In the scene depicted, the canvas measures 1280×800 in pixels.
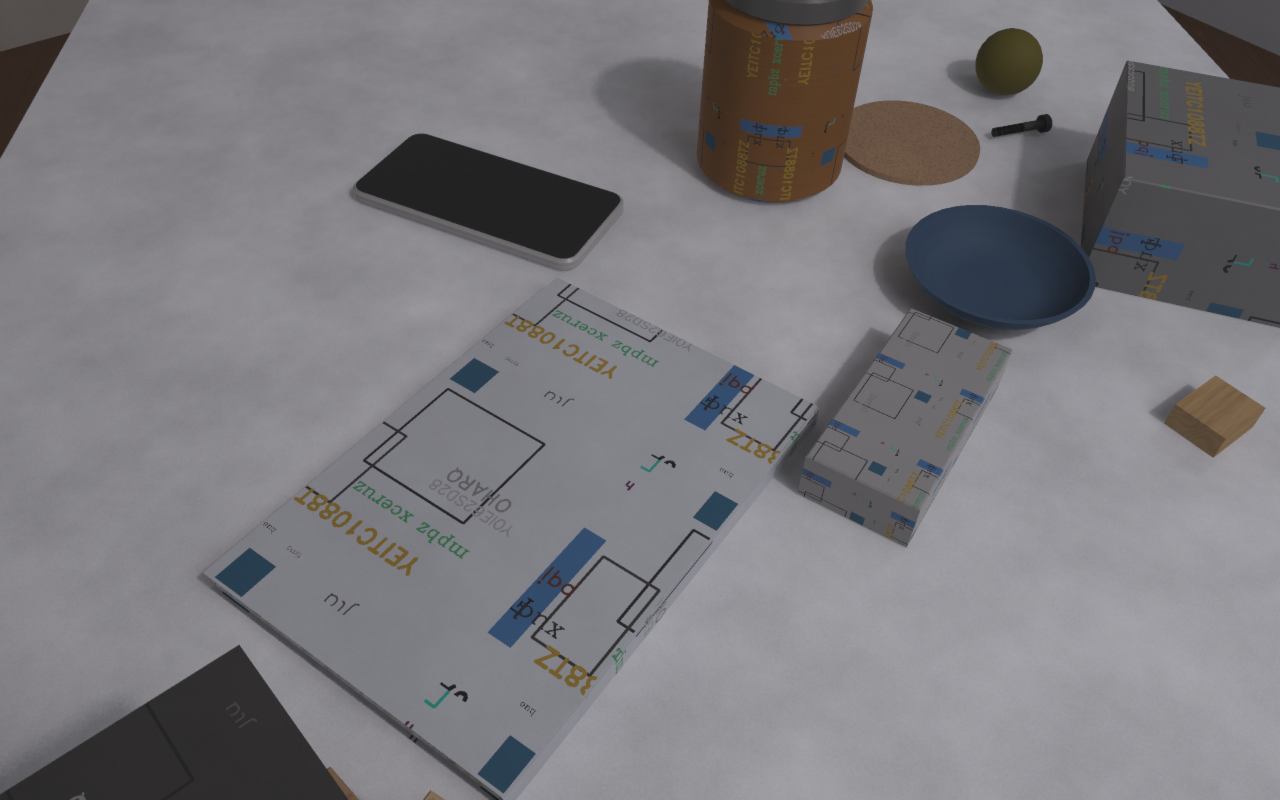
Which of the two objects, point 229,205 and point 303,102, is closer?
point 229,205

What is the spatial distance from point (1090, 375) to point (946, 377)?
9.5 centimetres

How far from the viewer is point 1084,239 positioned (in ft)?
1.938

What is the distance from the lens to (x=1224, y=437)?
481mm

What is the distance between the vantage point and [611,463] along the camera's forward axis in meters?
0.462

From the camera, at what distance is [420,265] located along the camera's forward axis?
22.45 inches

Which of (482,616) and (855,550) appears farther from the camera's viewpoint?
(855,550)

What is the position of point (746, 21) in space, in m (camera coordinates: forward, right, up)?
(0.543, 0.055, 0.197)

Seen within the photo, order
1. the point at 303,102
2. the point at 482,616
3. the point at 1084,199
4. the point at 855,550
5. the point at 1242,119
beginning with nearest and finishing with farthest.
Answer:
the point at 482,616 → the point at 855,550 → the point at 1242,119 → the point at 1084,199 → the point at 303,102

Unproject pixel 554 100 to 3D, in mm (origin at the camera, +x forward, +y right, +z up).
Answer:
(690, -56, 198)

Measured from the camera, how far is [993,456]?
48.8 centimetres

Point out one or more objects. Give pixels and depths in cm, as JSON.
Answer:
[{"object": "box", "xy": [904, 426], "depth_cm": 46.2}, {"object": "coaster", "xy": [910, 143], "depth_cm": 65.9}]

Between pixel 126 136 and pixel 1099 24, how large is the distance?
27.10 inches

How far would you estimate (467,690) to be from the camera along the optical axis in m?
0.386

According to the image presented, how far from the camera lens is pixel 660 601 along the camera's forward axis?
0.415m

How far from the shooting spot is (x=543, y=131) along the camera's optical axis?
664mm

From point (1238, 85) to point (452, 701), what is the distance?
54.1cm

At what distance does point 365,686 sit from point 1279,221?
477 millimetres
